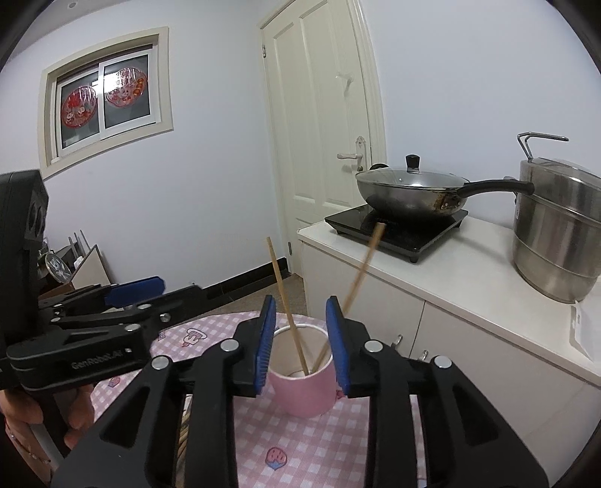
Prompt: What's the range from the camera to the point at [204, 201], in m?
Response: The depth is 1.485 metres.

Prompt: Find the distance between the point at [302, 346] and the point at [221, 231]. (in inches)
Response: They're about 58.1 inches apart.

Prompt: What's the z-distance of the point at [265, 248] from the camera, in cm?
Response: Around 185.3 centimetres.

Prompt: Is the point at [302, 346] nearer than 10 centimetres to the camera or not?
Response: Nope.

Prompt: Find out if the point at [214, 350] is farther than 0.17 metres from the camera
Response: Nope.

